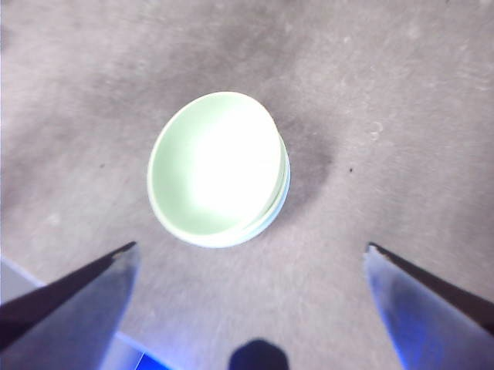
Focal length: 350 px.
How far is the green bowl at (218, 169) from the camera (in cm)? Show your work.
Actual span ~ 14.3 cm
Opposite edges: (189, 103), (244, 241)
Apparent span = sqrt((244 - 189)**2 + (241 - 103)**2) = 149 px
Distance = focal length * actual span / apparent span = 350 * 14.3 / 149 = 33.6 cm
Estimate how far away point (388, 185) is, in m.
0.352
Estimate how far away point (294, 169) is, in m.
0.381
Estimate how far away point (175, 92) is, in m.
0.447
